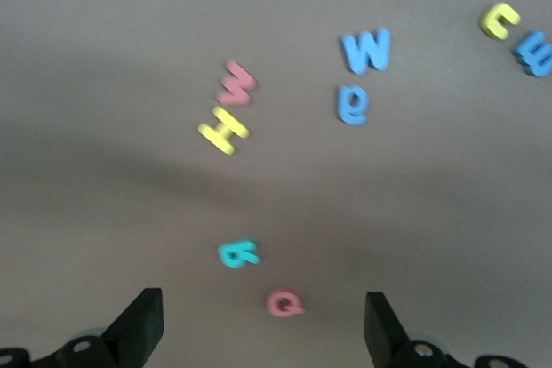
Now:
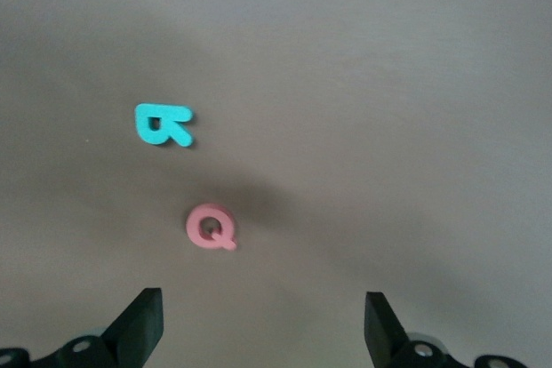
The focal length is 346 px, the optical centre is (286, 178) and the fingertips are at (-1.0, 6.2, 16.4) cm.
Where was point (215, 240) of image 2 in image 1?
[288, 310]
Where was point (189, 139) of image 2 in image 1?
[258, 258]
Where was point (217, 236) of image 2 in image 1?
[289, 308]
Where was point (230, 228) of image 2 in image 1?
[299, 301]
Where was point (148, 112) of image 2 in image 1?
[226, 249]
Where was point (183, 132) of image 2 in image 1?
[253, 256]
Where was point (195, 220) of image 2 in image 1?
[271, 301]
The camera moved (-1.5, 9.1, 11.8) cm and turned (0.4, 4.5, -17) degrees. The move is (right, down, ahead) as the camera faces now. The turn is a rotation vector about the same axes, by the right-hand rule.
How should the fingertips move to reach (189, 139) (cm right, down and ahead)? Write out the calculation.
Same point in image 1: (258, 258)
Lens distortion: small
Corrected for the turn = (258, 258) rotated by (-0.4, -4.5, 17) degrees = (208, 246)
Disparity in y = 246 - 139 = 107 px
Pixels from centre = 246 - 178 = 68 px
Depth = (focal length * move down - pixels from centre * move ahead) / disparity = (346 * 9.1 - 68 * 11.8) / 107 = (3148.6 - 802.4) / 107 = 2346.2 / 107 = 21.9 cm
Right of the camera = (x - centre x) * depth / focal length = (189 - 286) * 21.9 / 346 = -6.1 cm
Down from the camera = (y - centre y) * depth / focal length = (139 - 178) * 21.9 / 346 = -2.5 cm
Offset = (right, down, depth) - fingertips = (-6.1, -2.5, 21.9) - (-1.0, 6.2, 16.4) = (-5.1, -8.7, 5.5) cm
Would closing now pinch that exact spot? no
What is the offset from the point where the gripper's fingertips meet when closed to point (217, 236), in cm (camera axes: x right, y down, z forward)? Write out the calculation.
Same point in image 1: (289, 308)
Lens distortion: small
Corrected for the turn = (289, 308) rotated by (-0.4, -4.5, 17) degrees = (223, 303)
Disparity in y = 303 - 236 = 67 px
Pixels from centre = 303 - 178 = 125 px
Depth = (focal length * move down - pixels from centre * move ahead) / disparity = (346 * 9.1 - 125 * 11.8) / 67 = (3148.6 - 1475) / 67 = 1673.6 / 67 = 25.0 cm
Right of the camera = (x - centre x) * depth / focal length = (217 - 286) * 25.0 / 346 = -5.0 cm
Down from the camera = (y - centre y) * depth / focal length = (236 - 178) * 25.0 / 346 = 4.2 cm
Offset = (right, down, depth) - fingertips = (-5.0, 4.2, 25.0) - (-1.0, 6.2, 16.4) = (-4.0, -2.0, 8.6) cm
Would closing now pinch that exact spot? no
